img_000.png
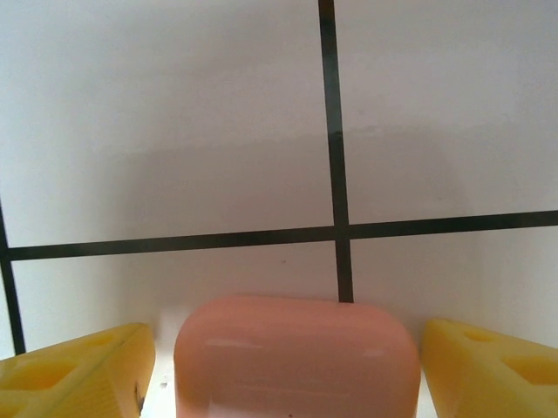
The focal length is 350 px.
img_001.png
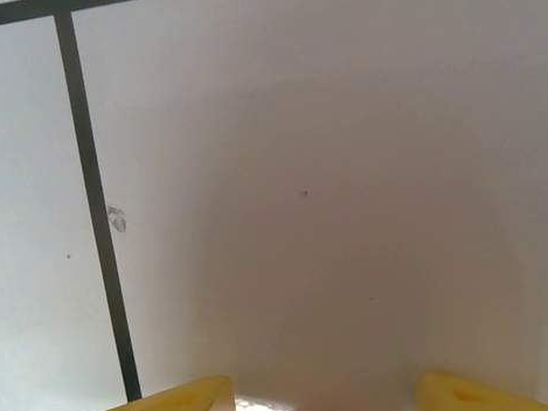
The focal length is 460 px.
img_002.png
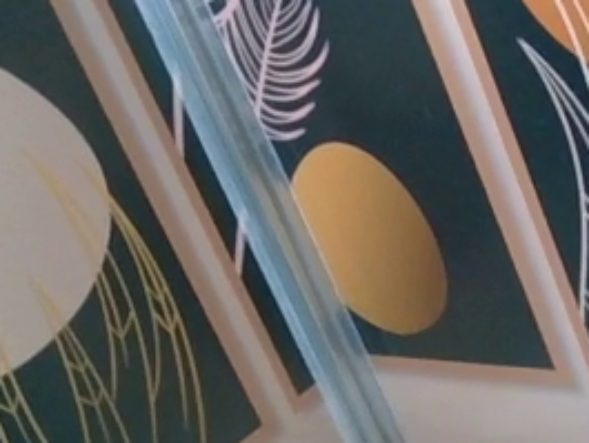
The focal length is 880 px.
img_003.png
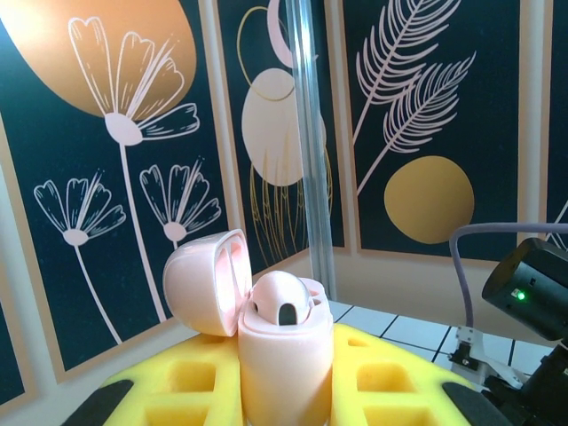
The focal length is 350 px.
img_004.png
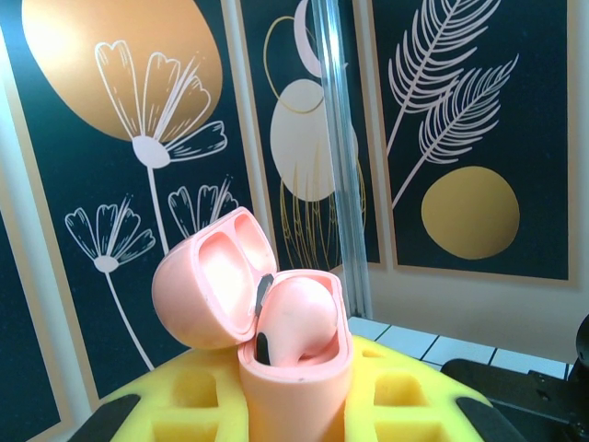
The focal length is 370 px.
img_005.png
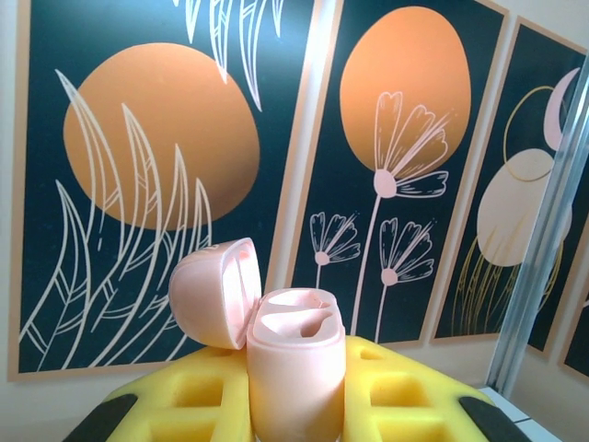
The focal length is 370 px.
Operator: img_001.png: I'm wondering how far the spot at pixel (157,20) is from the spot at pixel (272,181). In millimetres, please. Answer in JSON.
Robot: {"answer_mm": 38}
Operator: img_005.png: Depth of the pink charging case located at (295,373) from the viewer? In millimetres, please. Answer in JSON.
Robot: {"answer_mm": 66}
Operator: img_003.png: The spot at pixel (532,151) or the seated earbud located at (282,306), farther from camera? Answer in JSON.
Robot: {"answer": "spot at pixel (532,151)"}
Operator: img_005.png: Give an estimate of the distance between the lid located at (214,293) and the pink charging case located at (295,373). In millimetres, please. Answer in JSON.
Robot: {"answer_mm": 21}
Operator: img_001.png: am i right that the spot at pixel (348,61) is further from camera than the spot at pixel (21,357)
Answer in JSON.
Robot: {"answer": false}
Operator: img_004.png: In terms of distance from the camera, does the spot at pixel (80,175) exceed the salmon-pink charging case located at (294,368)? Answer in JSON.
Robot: {"answer": true}
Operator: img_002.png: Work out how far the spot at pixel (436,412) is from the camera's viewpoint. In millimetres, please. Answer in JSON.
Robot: {"answer_mm": 777}
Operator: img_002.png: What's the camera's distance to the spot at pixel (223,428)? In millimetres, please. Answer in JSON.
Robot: {"answer_mm": 763}
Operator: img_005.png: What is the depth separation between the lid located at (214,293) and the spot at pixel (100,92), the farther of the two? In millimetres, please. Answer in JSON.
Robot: {"answer_mm": 338}
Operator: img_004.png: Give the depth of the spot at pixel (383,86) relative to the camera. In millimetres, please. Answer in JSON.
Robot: {"answer_mm": 739}
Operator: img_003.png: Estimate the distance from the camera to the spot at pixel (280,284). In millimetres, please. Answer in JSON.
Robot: {"answer_mm": 73}
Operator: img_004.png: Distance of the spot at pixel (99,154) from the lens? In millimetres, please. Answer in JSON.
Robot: {"answer_mm": 451}
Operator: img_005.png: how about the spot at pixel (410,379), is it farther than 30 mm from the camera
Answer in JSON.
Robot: {"answer": true}
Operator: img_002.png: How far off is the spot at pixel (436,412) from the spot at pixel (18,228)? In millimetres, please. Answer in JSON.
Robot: {"answer_mm": 386}
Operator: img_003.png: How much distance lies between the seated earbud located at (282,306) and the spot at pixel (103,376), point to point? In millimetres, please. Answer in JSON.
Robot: {"answer_mm": 516}
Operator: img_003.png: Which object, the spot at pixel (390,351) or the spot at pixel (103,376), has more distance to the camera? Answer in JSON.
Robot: {"answer": "spot at pixel (103,376)"}
